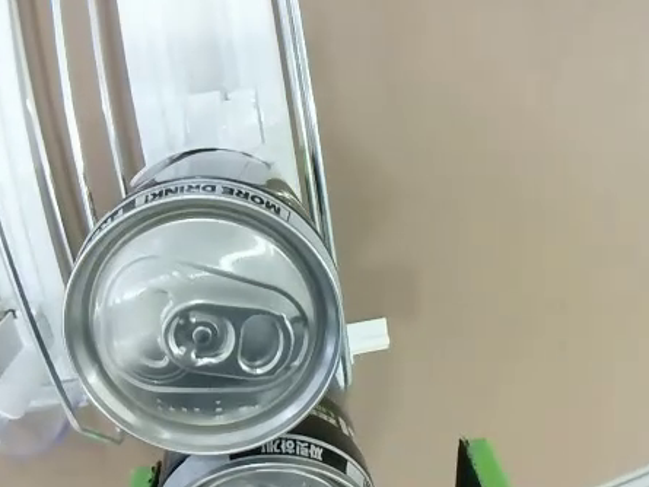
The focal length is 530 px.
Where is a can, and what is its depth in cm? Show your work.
Location: (206, 317)
Edges: (131, 193), (274, 435)
Apparent span = √((274 - 131)² + (435 - 193)²) = 281 px
Real span ≈ 5.6 cm
Distance from the camera = focal length × real span / apparent span = 530 × 5.6 / 281 = 10.6 cm
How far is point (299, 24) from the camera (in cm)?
21.0
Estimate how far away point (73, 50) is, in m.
0.203
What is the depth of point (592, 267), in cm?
26.3
